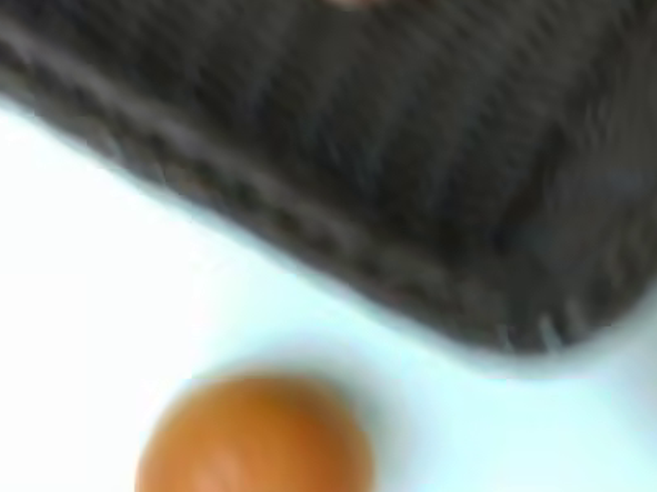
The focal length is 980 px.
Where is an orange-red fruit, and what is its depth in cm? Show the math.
Location: (254, 482)
Edge pixels: (138, 480), (369, 480)
Apparent size = 369 - 138 = 231 px
Real size ≈ 6.3 cm
Distance = focal length · real size / apparent size = 980 · 6.3 / 231 = 26.7 cm
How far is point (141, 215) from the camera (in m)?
0.321
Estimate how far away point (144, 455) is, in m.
0.269
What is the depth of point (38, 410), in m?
0.320
